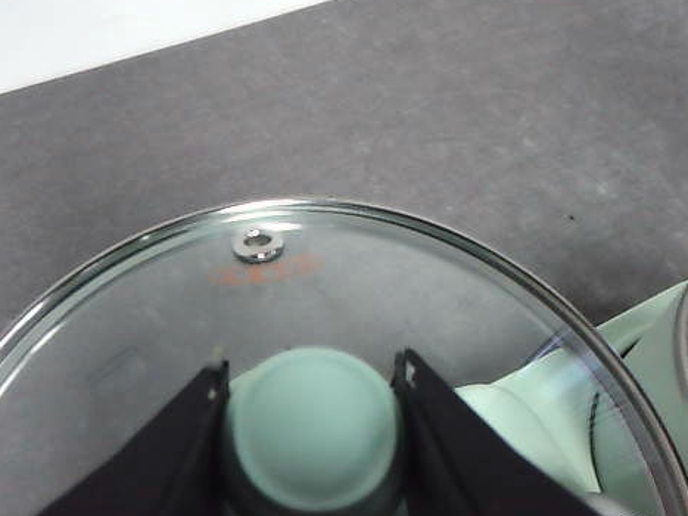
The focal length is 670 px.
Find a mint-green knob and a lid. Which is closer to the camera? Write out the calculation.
Mint-green knob: at (313, 417), depth ≈ 10.5 cm
Lid: at (248, 282), depth ≈ 16.5 cm
Depths: 10.5 < 16.5
Closer: mint-green knob
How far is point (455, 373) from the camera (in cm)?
15.8
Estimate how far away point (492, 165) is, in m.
0.498
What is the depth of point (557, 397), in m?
0.156
